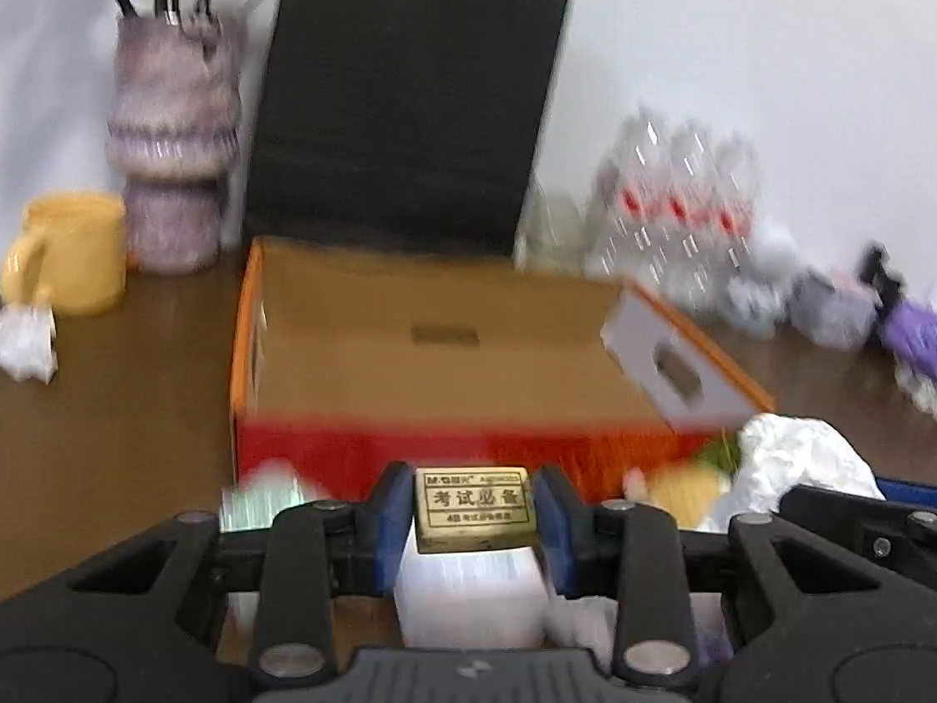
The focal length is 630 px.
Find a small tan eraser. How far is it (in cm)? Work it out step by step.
Pixel: (472, 507)
Edge pixels: (474, 466), (476, 551)
Apparent size = sqrt((476 - 474)**2 + (551 - 466)**2) = 85 px
True size ~ 1.9 cm
Distance = focal length * true size / apparent size = 630 * 1.9 / 85 = 14.1 cm
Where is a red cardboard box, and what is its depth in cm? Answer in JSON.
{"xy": [445, 349], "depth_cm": 51.4}
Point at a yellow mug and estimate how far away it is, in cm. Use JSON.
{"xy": [65, 254], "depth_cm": 41.3}
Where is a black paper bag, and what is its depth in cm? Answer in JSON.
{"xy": [395, 98], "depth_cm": 51.3}
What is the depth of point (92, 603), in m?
0.06
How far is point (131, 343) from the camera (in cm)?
42.0
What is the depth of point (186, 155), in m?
0.49
